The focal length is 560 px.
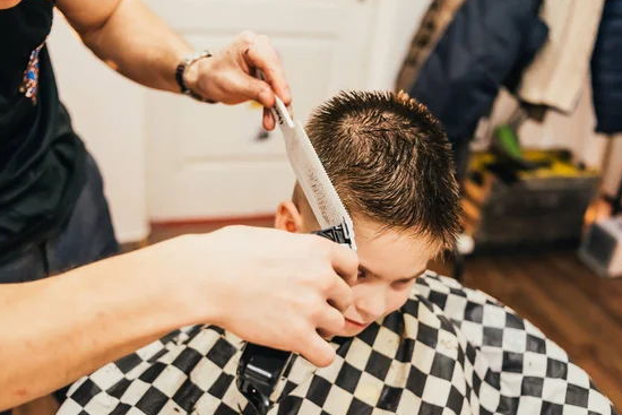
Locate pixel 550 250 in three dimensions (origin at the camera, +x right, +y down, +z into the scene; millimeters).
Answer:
(1240, 223, 2885)

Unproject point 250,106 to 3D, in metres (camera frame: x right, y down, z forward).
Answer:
(-0.28, -0.47, 2.60)

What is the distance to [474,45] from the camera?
1955 millimetres

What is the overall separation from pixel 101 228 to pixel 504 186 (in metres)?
1.95

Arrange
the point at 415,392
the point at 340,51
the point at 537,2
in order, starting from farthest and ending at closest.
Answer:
1. the point at 340,51
2. the point at 537,2
3. the point at 415,392

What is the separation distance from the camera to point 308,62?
2.59 meters

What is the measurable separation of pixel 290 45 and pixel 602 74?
1282 millimetres

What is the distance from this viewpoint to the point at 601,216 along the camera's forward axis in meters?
3.11

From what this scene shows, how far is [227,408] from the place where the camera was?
3.27 ft

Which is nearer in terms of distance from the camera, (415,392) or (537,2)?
(415,392)

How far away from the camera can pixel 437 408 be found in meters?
1.01

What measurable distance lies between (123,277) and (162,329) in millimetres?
64

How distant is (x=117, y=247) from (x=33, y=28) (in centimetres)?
53

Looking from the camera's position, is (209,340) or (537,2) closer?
(209,340)

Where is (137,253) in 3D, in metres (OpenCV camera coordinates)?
(-0.17, 0.05, 0.56)

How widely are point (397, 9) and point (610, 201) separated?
5.57ft

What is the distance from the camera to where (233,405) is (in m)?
1.00

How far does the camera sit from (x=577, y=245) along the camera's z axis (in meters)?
2.92

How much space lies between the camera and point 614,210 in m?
2.88

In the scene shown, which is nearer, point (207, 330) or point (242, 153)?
point (207, 330)

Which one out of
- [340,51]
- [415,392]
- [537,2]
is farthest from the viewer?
[340,51]

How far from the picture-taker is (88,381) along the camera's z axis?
0.99 metres

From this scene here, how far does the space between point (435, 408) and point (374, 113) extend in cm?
54
